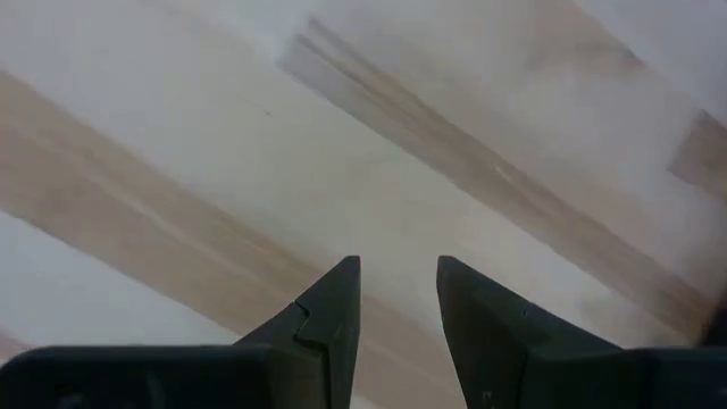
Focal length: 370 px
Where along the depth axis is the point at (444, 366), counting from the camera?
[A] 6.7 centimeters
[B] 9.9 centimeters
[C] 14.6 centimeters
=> [C]
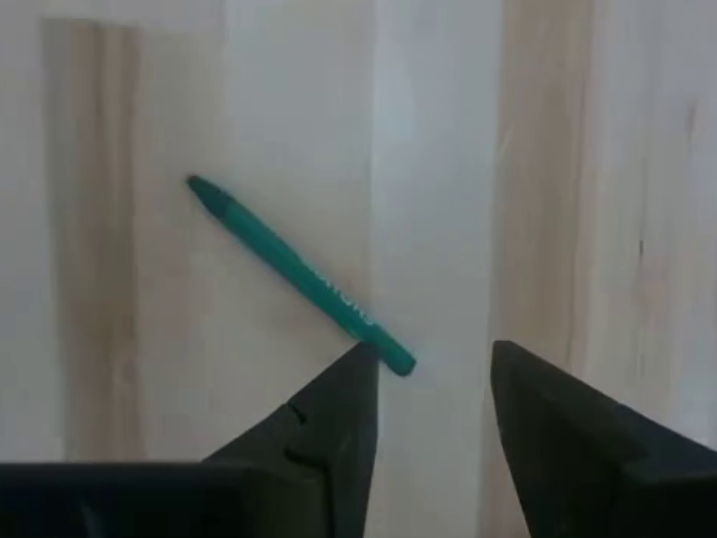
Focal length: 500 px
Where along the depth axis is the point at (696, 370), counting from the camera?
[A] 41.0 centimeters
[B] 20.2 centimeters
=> [B]
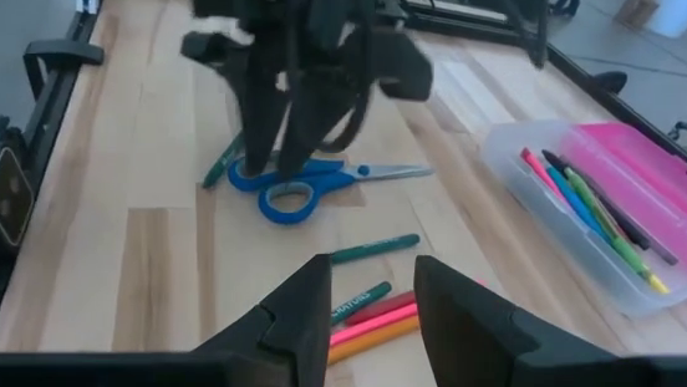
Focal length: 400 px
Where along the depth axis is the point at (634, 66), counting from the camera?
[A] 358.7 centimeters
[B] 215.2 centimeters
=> [A]
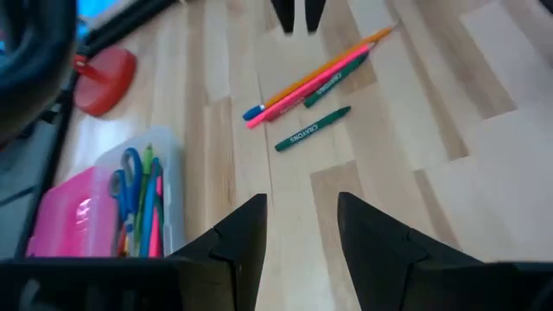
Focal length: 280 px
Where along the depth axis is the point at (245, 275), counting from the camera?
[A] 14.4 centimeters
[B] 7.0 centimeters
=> [B]
